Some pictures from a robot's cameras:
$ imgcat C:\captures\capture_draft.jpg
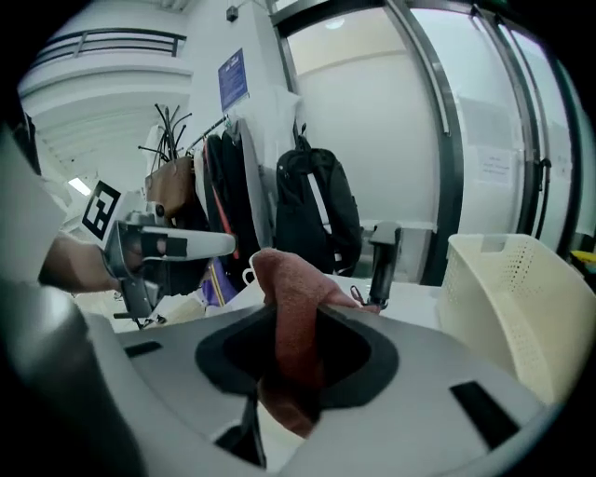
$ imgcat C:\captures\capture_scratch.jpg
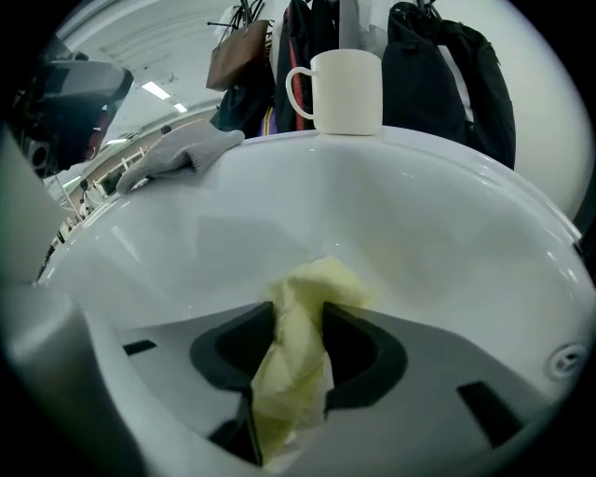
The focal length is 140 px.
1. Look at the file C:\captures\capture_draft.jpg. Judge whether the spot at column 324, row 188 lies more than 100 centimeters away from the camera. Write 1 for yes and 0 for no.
0
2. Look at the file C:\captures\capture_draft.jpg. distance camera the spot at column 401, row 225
Approx. 87.6 centimeters.
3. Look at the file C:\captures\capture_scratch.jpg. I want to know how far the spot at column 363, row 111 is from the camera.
Approx. 11.2 centimeters.
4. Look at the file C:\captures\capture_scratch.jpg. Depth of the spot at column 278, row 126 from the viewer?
Approx. 46.4 centimeters.
